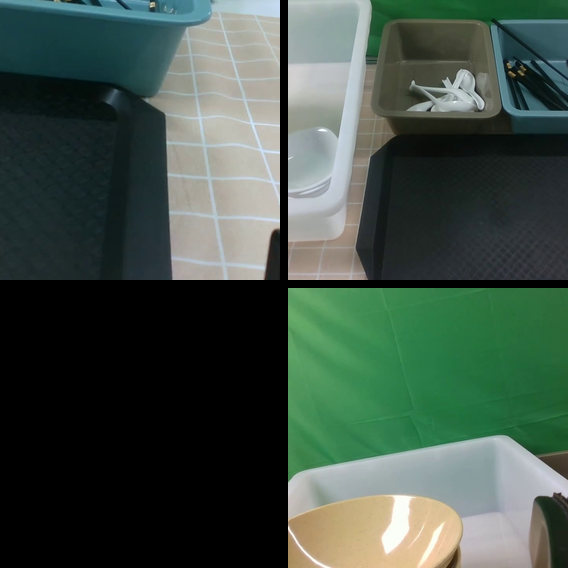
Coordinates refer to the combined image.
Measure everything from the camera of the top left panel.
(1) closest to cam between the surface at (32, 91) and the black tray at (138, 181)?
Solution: the black tray at (138, 181)
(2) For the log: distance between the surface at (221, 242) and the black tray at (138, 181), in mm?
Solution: 67 millimeters
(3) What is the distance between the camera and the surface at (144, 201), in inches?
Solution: 11.1 inches
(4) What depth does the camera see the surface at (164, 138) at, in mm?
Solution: 337 millimeters
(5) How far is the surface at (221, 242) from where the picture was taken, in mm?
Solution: 292 millimeters
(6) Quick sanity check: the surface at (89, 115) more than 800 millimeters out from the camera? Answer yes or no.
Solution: no
